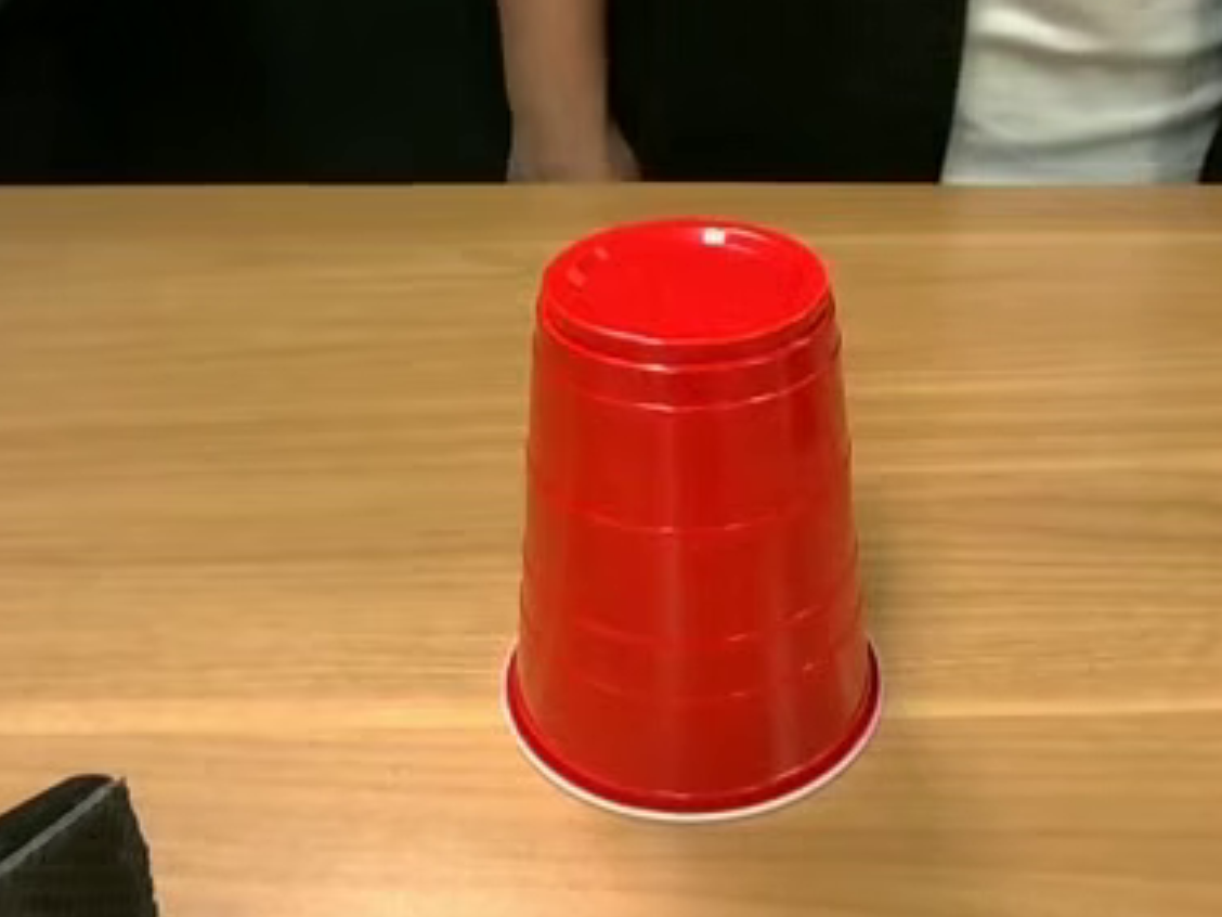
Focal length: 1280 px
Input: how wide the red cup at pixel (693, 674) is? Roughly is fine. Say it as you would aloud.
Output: seventy-two millimetres
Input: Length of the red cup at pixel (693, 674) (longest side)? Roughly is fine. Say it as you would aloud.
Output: one hundred thirty-five millimetres
